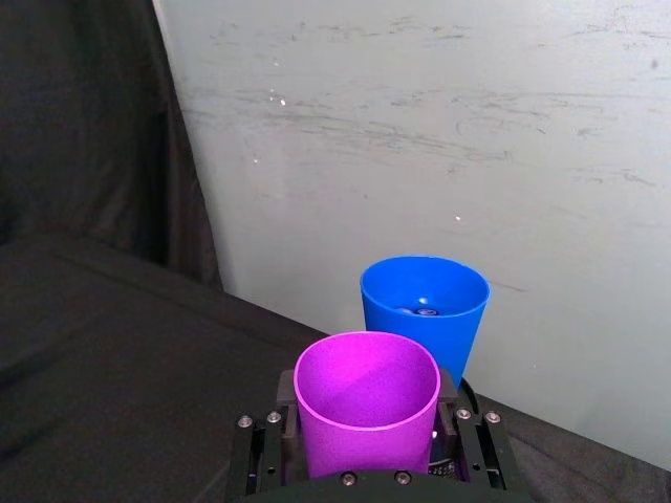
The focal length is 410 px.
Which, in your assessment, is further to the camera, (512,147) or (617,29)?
(512,147)

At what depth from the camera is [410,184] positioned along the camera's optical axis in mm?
618

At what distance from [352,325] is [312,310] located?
10.1cm

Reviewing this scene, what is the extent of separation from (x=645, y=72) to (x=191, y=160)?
0.74 m

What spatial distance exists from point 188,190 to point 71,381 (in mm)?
529

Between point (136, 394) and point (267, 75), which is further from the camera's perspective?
point (267, 75)

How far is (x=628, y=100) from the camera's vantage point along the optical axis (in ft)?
1.39

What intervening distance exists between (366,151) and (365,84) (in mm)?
98

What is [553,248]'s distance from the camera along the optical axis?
53.5 cm

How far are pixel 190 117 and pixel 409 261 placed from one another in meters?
0.76

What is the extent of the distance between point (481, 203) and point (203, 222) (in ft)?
1.87

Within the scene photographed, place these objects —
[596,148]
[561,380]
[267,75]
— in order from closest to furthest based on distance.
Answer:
[596,148], [561,380], [267,75]

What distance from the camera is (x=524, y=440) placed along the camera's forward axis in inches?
12.75

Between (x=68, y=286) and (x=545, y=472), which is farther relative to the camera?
(x=68, y=286)

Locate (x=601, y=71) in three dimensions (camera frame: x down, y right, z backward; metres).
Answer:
(-0.189, 0.279, -0.428)

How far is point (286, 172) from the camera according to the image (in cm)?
75.9

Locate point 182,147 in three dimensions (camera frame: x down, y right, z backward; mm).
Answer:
(-213, -308, -835)

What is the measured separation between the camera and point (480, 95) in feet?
1.67

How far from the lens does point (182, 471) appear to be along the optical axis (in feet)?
1.03

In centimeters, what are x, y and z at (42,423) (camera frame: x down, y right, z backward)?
(14.9, -25.4, -35.6)

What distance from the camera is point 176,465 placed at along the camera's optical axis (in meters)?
0.32

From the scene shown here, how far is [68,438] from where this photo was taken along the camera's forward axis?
342 millimetres

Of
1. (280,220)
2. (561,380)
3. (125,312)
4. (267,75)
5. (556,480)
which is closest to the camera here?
(556,480)
